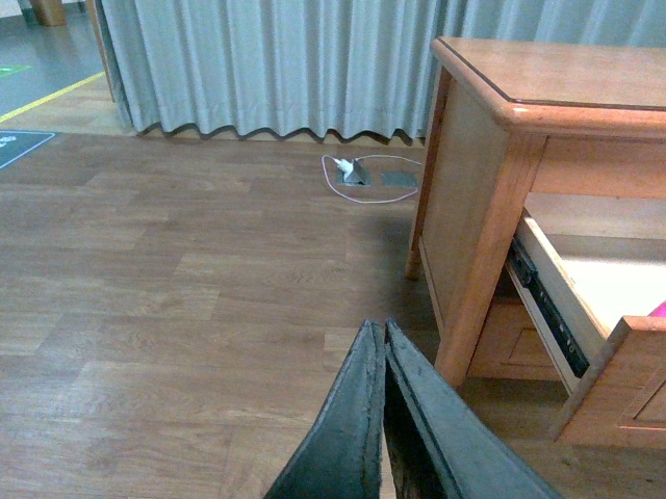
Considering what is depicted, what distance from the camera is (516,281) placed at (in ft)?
1.542

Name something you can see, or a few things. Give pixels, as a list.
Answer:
- thin white cord (326,175)

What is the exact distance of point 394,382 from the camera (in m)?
0.078

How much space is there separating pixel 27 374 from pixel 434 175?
32.73 inches

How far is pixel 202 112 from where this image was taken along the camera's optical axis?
1.672m

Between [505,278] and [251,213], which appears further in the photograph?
[251,213]

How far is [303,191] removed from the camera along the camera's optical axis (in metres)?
1.375

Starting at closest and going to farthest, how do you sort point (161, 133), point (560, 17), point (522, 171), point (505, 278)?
1. point (522, 171)
2. point (505, 278)
3. point (560, 17)
4. point (161, 133)

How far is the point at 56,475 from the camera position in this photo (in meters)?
0.596

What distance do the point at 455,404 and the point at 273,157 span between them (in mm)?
1599

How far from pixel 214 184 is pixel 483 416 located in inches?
42.78

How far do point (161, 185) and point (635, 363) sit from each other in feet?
4.511

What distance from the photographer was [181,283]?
0.969 m

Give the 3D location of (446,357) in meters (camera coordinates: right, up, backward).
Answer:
(0.166, -0.148, -0.602)

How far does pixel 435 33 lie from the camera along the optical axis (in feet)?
5.148

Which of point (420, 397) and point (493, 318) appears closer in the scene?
point (420, 397)

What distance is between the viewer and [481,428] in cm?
6.6

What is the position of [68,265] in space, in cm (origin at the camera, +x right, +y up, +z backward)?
(-64.7, -2.4, -100.7)
